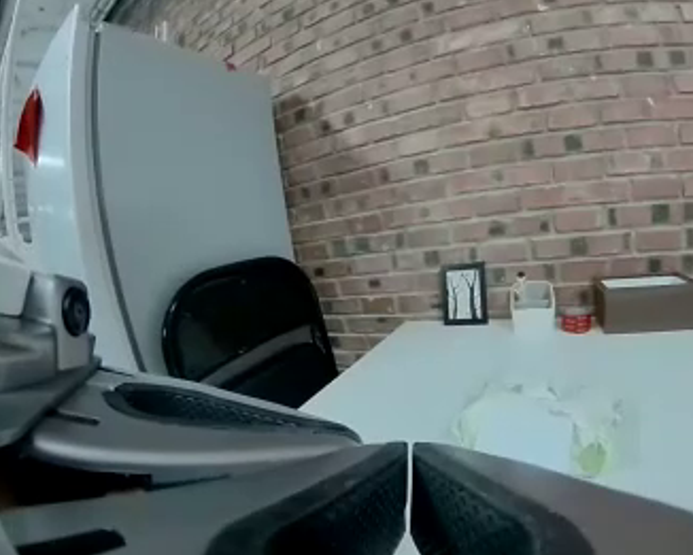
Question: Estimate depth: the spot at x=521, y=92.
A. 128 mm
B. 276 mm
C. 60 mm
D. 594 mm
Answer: D. 594 mm

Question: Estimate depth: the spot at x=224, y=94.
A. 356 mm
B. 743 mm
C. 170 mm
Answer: B. 743 mm

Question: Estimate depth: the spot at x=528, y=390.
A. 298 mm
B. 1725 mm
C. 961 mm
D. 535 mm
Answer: A. 298 mm

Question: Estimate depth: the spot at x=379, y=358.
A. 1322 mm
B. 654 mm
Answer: B. 654 mm

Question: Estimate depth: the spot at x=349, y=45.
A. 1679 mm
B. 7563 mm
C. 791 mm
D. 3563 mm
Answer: C. 791 mm

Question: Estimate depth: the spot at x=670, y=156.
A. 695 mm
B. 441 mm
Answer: B. 441 mm

